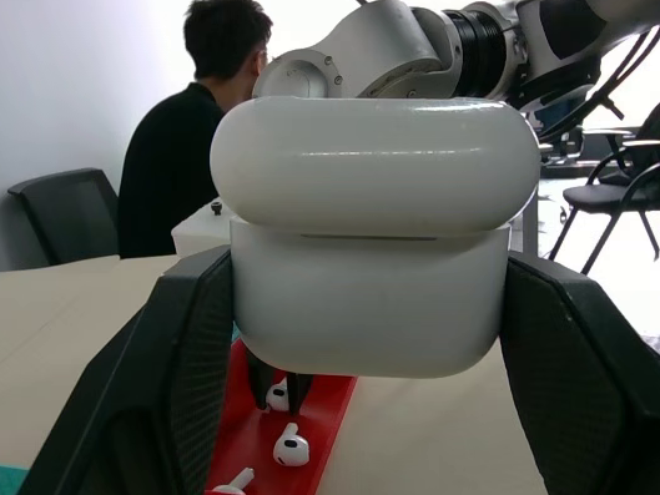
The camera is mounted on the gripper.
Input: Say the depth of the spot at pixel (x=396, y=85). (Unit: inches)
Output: 9.9in.
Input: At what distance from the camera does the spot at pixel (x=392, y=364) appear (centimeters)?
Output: 9.0cm from the camera.
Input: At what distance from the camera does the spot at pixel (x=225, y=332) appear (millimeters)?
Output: Close to 88mm.
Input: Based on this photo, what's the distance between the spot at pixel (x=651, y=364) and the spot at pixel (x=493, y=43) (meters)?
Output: Somewhere around 0.272m.
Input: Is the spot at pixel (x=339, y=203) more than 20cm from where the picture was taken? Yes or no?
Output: No.
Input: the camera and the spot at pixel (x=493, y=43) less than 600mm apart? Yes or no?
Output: Yes.
